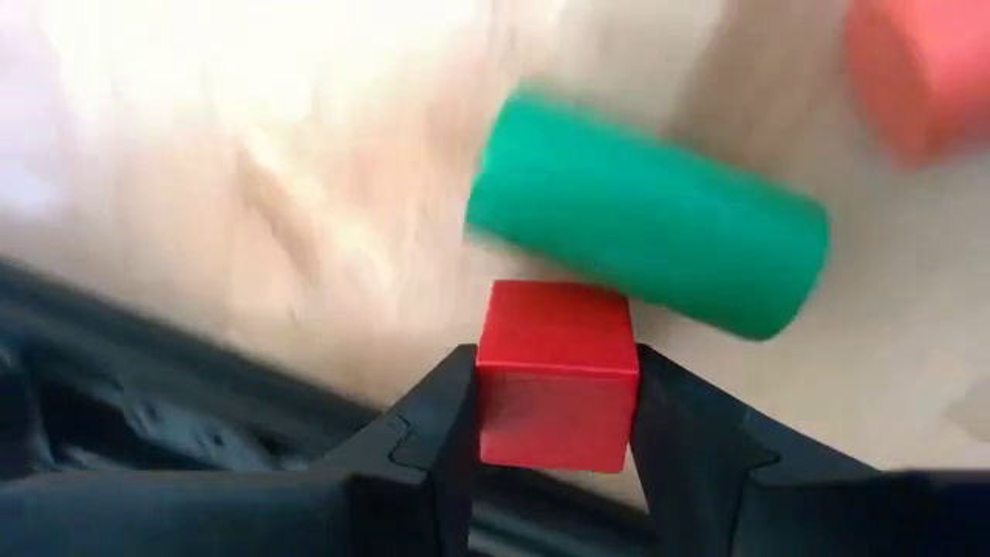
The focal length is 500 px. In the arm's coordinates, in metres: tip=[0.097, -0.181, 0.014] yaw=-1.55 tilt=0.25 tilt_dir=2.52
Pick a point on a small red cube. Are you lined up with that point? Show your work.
Small red cube: pixel (559, 393)
Going straight down, the gripper lands at: (545, 370)
Offset right in the picture: about 0.003 m
Offset up in the picture: about 0.008 m, after correcting for the viewing angle (in raw pixels, the point is below the landing spot)
Picture right, in the arm's axes = (cos(yaw), sin(yaw)) = (cos(-1.55), sin(-1.55)) = (0.021, -1.000)
Picture up, in the arm's axes = (-sin(yaw), cos(yaw)) = (1.000, 0.021)
Move = offset right * picture right + offset up * picture up = 0.003 * (0.021, -1.000) + 0.008 * (1.000, 0.021) = (0.008, -0.003) m
Goal = tip + move = (0.097, -0.181) + (0.008, -0.003) = (0.105, -0.184) m
Distance to move = sqrt(0.008^2 + (-0.003)^2) = 0.009 m
Lined up (within 0.02 m)? 0.009 < 0.02, so yes
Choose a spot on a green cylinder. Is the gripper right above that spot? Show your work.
Green cylinder: pixel (650, 232)
Going straight down, the gripper lands at: (545, 370)
Offset right in the picture: about 0.017 m
Offset up in the picture: about 0.037 m
Picture right, in the arm's axes = (cos(yaw), sin(yaw)) = (cos(-1.55), sin(-1.55)) = (0.021, -1.000)
Picture up, in the arm's axes = (-sin(yaw), cos(yaw)) = (1.000, 0.021)
Move = offset right * picture right + offset up * picture up = 0.017 * (0.021, -1.000) + 0.037 * (1.000, 0.021) = (0.037, -0.016) m
Goal = tip + move = (0.097, -0.181) + (0.037, -0.016) = (0.134, -0.197) m
Distance to move = sqrt(0.037^2 + (-0.016)^2) = 0.040 m
Lined up (within 0.02 m)? 0.040 >= 0.02, so no
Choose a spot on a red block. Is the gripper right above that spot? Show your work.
Red block: pixel (921, 70)
Going straight down, the gripper lands at: (545, 370)
Offset right in the picture: about 0.052 m
Offset up in the picture: about 0.061 m
Picture right, in the arm's axes = (cos(yaw), sin(yaw)) = (cos(-1.55), sin(-1.55)) = (0.021, -1.000)
Picture up, in the arm's axes = (-sin(yaw), cos(yaw)) = (1.000, 0.021)
Move = offset right * picture right + offset up * picture up = 0.052 * (0.021, -1.000) + 0.061 * (1.000, 0.021) = (0.062, -0.051) m
Goal = tip + move = (0.097, -0.181) + (0.062, -0.051) = (0.159, -0.232) m
Distance to move = sqrt(0.062^2 + (-0.051)^2) = 0.080 m
Lined up (within 0.02 m)? 0.080 >= 0.02, so no
